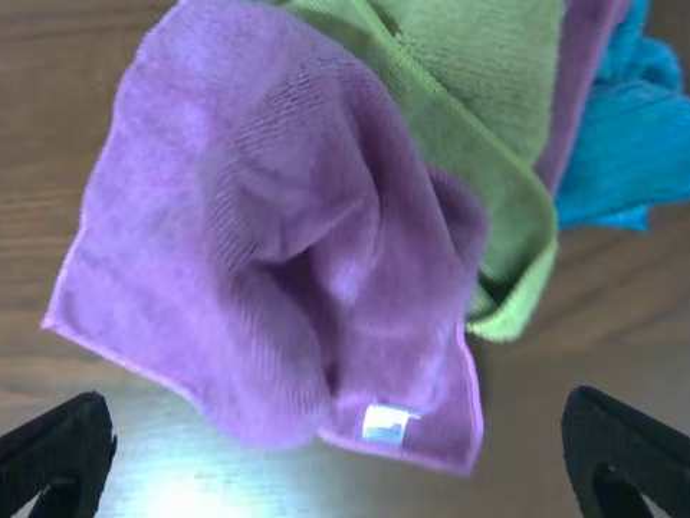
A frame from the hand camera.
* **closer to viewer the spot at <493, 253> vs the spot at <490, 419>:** spot at <493, 253>
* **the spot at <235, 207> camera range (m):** 0.144
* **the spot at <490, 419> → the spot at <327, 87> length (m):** 0.179
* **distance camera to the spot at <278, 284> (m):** 0.169
